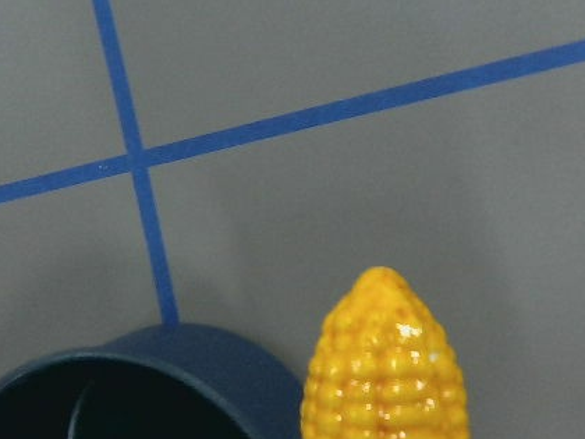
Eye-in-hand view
Question: Which sits closer to the camera, the point at (x=424, y=402) or the point at (x=263, y=326), in this frame?
Answer: point at (x=424, y=402)

Question: how far away is the point at (x=472, y=236) from the point at (x=263, y=326)
[mm]
Answer: 118

Question: Is distance camera to the point at (x=401, y=286) smaller than 300mm?
Answer: Yes

